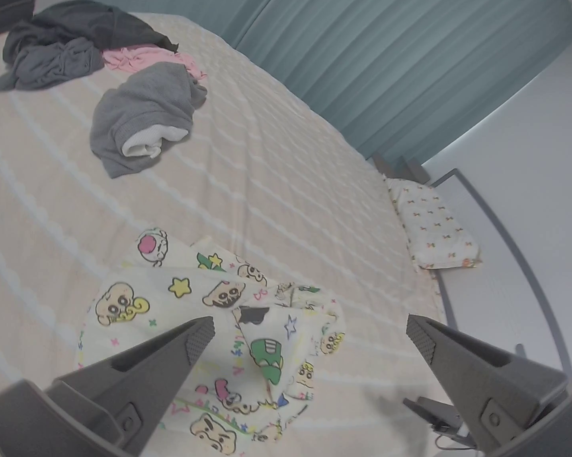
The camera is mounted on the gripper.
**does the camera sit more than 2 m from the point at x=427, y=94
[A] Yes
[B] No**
B

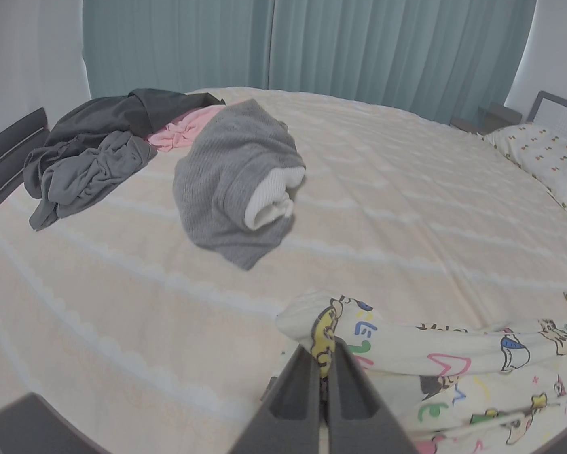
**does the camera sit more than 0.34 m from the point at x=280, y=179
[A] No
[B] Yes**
A

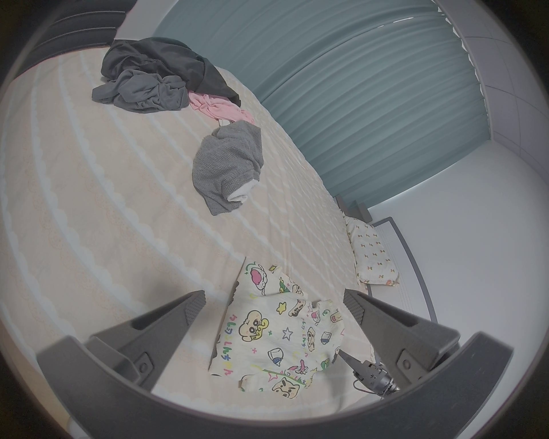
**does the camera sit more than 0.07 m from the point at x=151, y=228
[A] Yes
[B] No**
A

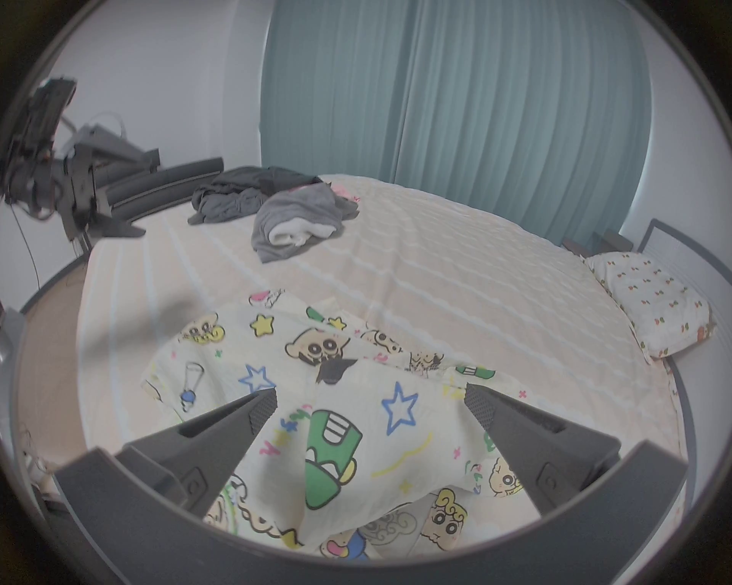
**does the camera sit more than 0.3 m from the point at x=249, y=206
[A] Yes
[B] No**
A

